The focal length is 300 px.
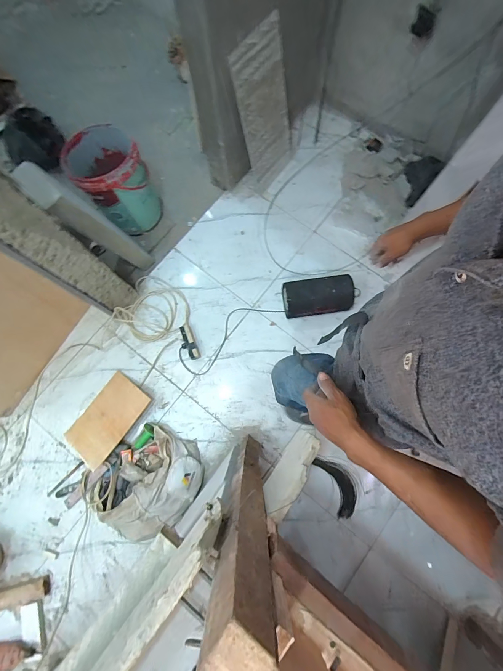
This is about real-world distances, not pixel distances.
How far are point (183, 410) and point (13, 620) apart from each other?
3.238 ft

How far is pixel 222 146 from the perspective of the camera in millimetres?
1232

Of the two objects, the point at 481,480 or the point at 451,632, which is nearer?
the point at 481,480

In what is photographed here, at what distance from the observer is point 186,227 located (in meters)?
1.511

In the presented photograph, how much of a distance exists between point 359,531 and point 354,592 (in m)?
0.197

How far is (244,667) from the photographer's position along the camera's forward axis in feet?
0.732

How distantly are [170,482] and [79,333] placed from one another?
2.504ft

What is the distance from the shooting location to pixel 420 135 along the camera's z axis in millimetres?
1341

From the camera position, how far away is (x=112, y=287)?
3.915 feet

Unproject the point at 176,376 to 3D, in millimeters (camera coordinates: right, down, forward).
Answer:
(-333, 183, 1320)

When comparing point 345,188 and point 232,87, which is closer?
point 232,87

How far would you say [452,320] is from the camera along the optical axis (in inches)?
8.68

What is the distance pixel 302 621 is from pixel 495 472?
1.154ft

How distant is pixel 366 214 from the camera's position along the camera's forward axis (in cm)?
146.1

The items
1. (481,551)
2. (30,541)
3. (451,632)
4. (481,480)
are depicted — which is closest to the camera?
(481,480)

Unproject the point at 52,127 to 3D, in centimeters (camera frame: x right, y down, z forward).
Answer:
(-97.2, -101.8, 146.0)

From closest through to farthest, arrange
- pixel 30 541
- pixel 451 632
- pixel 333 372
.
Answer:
pixel 333 372, pixel 451 632, pixel 30 541

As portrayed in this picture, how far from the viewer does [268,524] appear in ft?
1.582

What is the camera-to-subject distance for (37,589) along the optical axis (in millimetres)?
1126

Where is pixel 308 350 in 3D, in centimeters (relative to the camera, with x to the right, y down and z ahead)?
(25.5, 6.6, 134.3)

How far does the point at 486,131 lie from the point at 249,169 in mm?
948

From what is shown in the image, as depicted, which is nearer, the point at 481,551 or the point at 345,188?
the point at 481,551

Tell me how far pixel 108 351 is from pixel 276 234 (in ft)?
3.121
